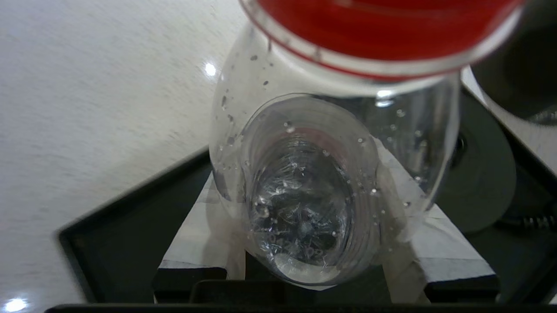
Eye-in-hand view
**Question:** Which one is closer to the lens, the surface at (48, 46) or the surface at (55, 284), in this image? Return JSON.
**Answer:** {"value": "surface at (55, 284)"}

**Question:** What's the length of the vector from the surface at (101, 74) to the surface at (55, 284) (millimeters)? Return JSON.
**Answer:** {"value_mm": 189}

**Question:** Which one is more distant from the lens: the surface at (126, 259) or the surface at (124, 24)? Return JSON.
**Answer:** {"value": "surface at (124, 24)"}

